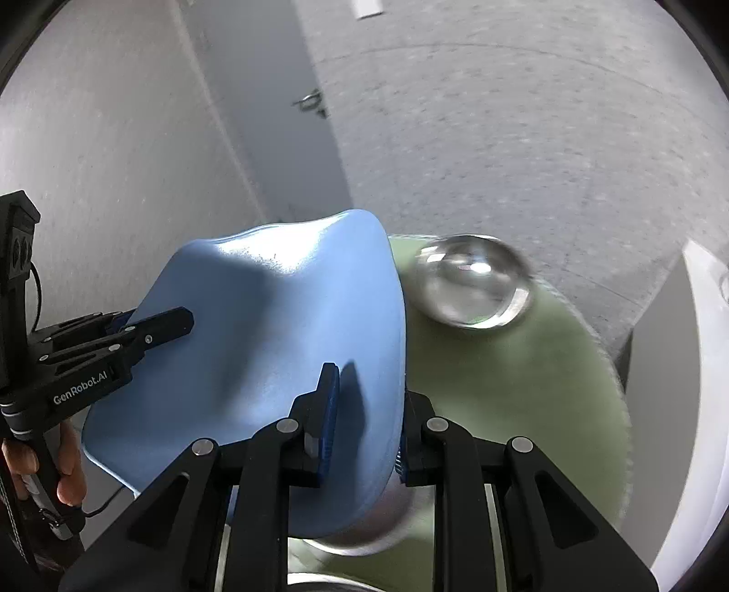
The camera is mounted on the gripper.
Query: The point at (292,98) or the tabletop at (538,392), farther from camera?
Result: The point at (292,98)
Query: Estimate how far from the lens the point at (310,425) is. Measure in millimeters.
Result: Approximately 76 millimeters
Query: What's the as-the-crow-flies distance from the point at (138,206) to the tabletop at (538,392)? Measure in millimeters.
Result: Approximately 1846 millimeters
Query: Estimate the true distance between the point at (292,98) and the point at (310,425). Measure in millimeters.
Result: Approximately 1418 millimeters
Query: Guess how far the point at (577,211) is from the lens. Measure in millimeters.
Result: Approximately 529 millimeters
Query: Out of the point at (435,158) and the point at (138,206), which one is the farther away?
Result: The point at (138,206)
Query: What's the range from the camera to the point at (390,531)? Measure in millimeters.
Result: Approximately 152 millimeters
